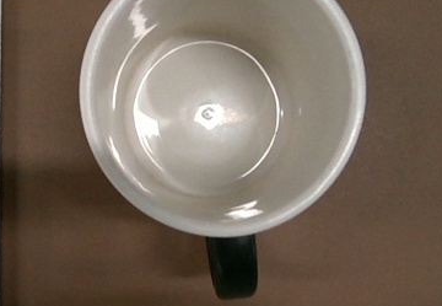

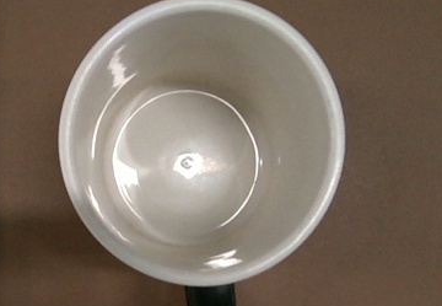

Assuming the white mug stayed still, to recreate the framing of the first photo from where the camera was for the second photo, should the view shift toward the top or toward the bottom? toward the bottom
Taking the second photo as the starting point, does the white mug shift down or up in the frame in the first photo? up
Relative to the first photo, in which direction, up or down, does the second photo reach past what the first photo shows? up
